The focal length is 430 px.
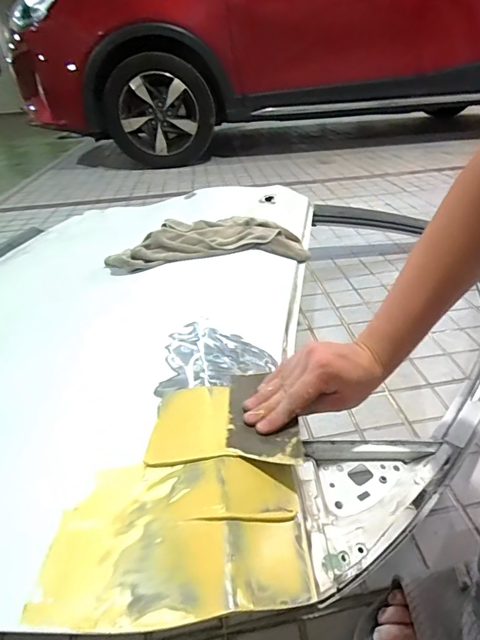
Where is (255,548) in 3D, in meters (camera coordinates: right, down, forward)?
(0.014, 0.182, 0.351)

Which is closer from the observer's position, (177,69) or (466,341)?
(466,341)

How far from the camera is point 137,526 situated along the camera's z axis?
0.36 metres

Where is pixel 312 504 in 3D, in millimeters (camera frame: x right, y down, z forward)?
(72, 178, 420)

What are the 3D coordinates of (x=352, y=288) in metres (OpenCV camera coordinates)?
(0.282, -0.082, 1.052)

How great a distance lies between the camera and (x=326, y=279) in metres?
1.12

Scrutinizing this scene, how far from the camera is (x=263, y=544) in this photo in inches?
14.05

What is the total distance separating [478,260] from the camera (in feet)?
1.32

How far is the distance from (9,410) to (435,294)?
0.77 metres

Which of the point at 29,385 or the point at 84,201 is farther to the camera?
the point at 84,201

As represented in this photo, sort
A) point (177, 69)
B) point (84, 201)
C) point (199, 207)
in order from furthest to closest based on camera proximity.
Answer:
point (177, 69)
point (84, 201)
point (199, 207)

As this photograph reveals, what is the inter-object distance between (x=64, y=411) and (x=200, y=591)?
0.63 meters

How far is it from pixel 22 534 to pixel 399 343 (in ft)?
2.35

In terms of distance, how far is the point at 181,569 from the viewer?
0.33 m

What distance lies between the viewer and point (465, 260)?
406mm

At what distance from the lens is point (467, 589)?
390 mm

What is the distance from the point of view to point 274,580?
1.098 ft

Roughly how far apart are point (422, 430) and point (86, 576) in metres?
0.50

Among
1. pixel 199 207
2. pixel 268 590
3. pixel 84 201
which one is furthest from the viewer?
pixel 84 201

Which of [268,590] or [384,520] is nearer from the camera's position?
[268,590]

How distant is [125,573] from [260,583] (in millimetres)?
100

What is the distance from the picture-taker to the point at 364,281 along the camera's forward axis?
1.07 meters

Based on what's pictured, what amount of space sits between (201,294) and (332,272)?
46.5cm
